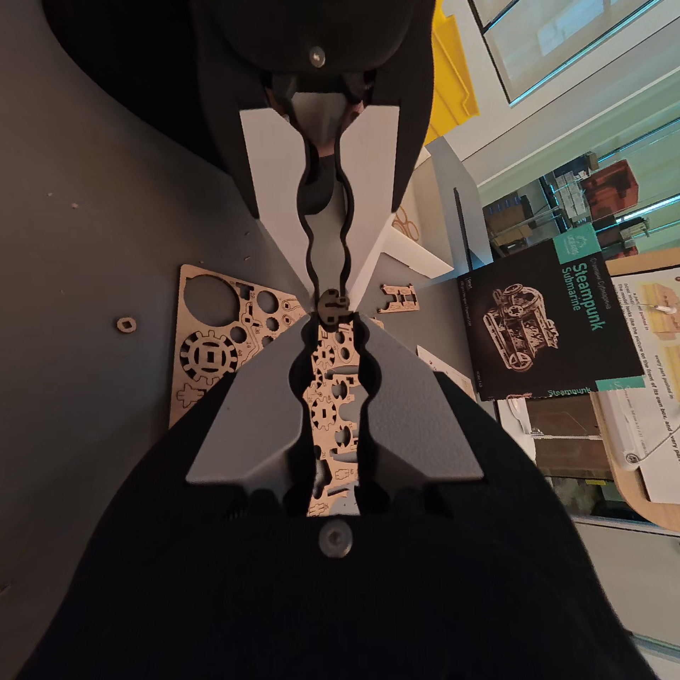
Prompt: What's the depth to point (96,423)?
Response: 11.6 cm

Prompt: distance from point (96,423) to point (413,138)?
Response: 17.7 cm

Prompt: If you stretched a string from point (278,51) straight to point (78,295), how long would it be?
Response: 12.5 cm

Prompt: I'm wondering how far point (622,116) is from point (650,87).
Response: 20.7 cm

